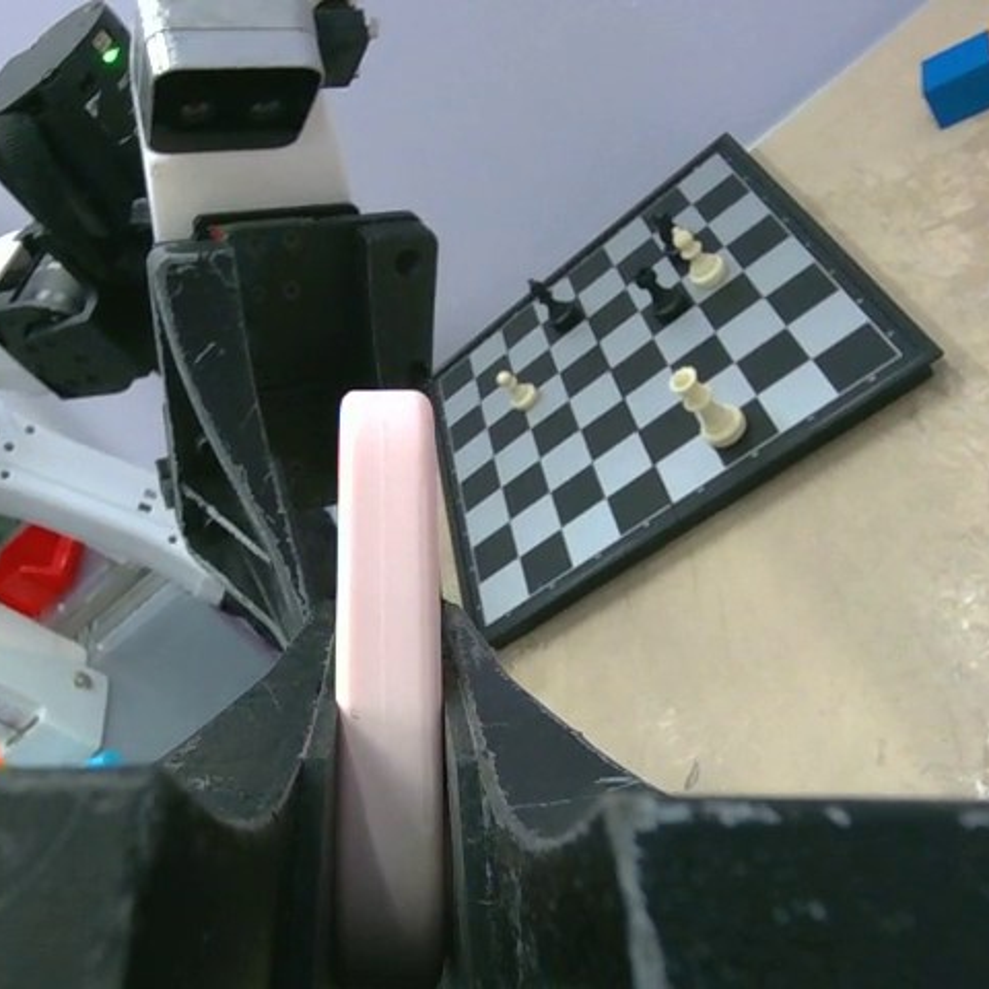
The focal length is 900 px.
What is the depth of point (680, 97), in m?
0.695
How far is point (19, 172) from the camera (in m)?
0.298
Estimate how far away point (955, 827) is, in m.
0.033
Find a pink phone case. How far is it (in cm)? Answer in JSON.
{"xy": [388, 468], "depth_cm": 10.9}
